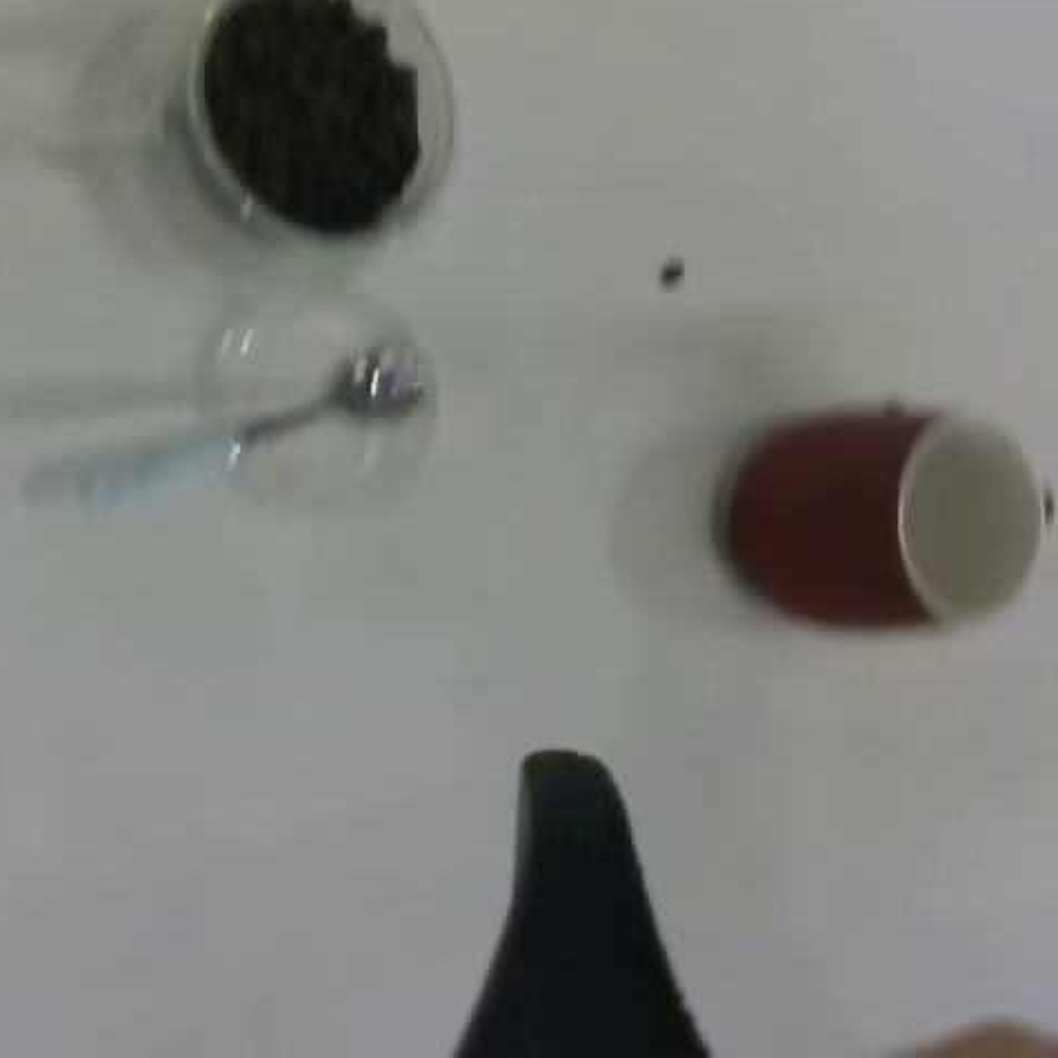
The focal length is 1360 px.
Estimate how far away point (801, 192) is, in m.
0.582
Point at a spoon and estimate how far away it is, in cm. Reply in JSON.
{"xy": [147, 456], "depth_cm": 46.0}
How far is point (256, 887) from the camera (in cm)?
48.1
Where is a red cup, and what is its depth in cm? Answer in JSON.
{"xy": [823, 521], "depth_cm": 50.6}
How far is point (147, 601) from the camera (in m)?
0.461
